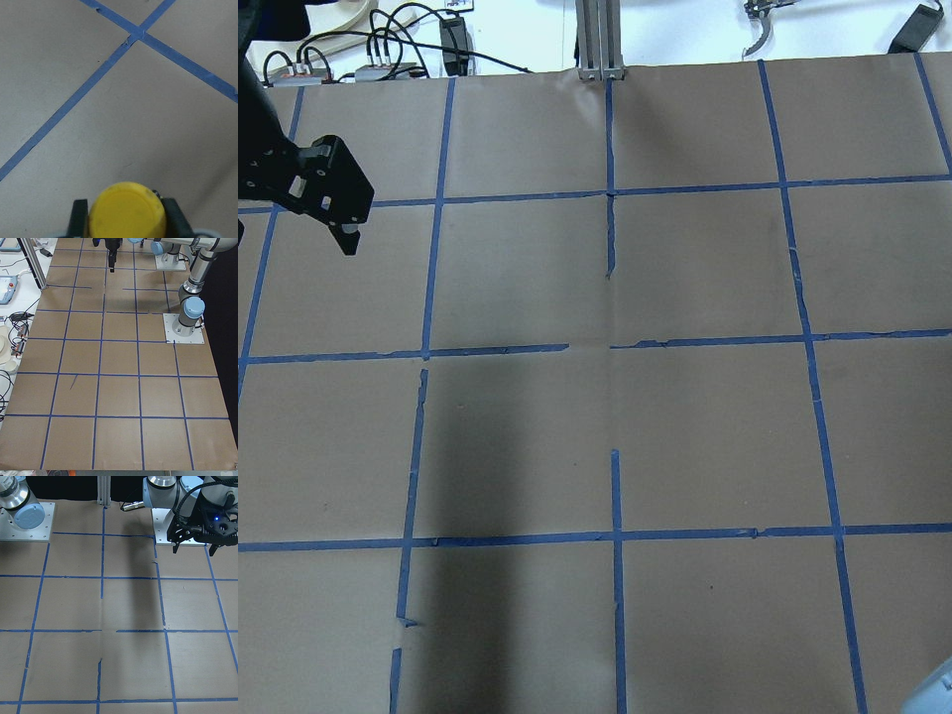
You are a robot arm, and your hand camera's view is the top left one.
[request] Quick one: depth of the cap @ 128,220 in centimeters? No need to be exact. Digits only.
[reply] 14
